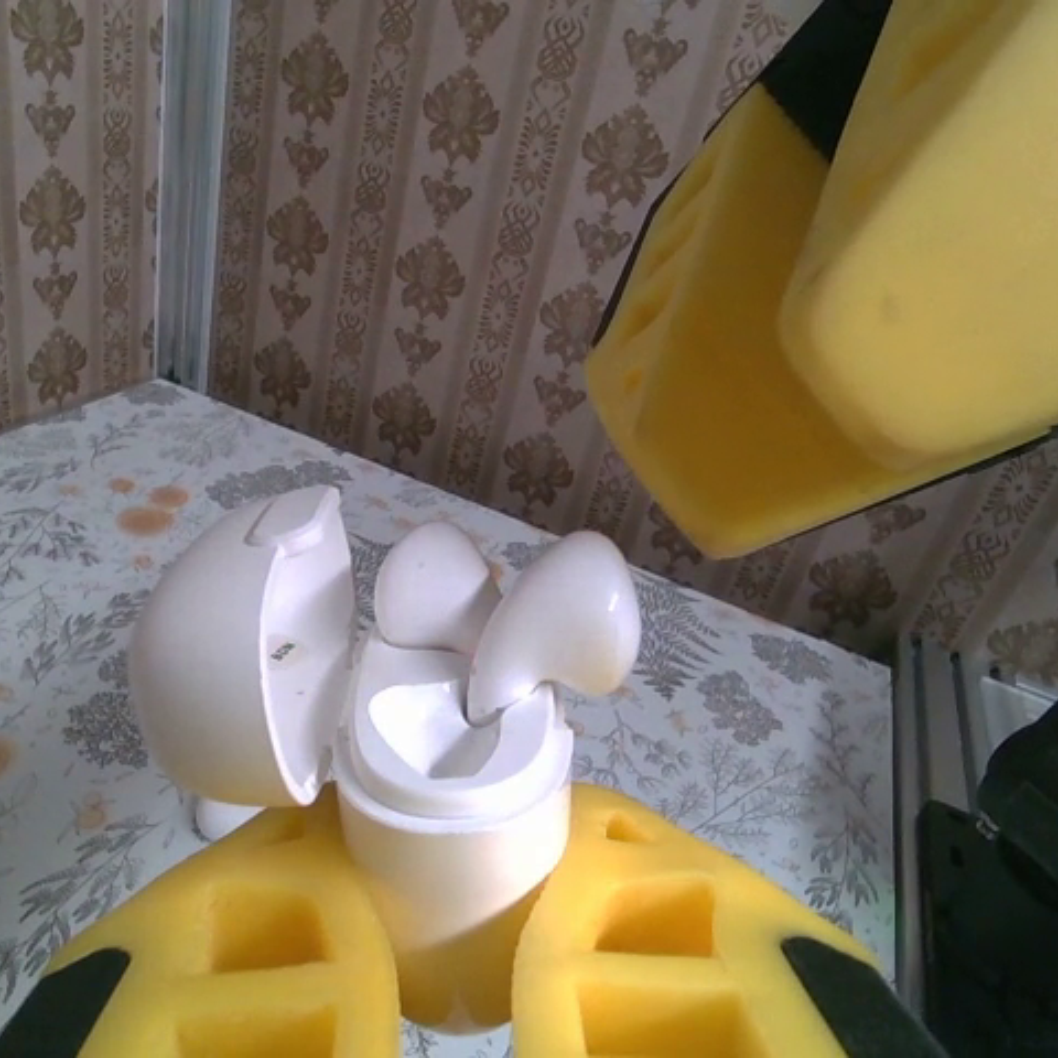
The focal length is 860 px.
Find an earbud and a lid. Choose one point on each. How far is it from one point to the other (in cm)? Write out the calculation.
Earbud: pixel (565, 627), depth ≈ 7.6 cm
Lid: pixel (241, 644), depth ≈ 6.4 cm
Difference in the image plane ≈ 2.6 cm
Depth difference = 7.6 - 6.4 = 1.2 cm
Straight-line distance = √(difference in the image plane² + depth difference²) = √(2.6² + 1.2²) = 2.9 cm
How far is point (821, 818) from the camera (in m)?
0.497
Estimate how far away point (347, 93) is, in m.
0.728
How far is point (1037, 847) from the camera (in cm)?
36.2
